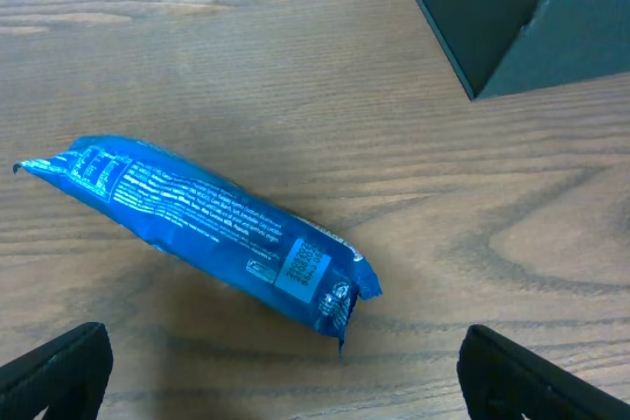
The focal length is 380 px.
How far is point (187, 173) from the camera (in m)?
0.182
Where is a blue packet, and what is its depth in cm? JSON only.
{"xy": [274, 256], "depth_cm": 16.5}
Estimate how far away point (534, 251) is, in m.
0.208
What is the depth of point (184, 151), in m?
0.233
